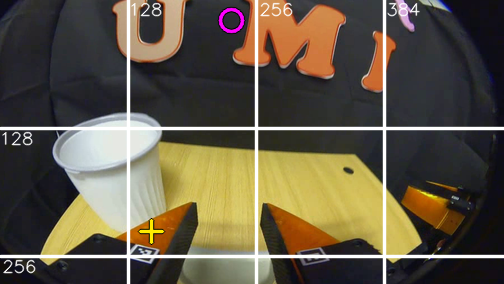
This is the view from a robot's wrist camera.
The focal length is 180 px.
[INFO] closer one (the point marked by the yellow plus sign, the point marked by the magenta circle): the point marked by the yellow plus sign
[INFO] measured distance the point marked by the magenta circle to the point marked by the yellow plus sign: 37.3 cm
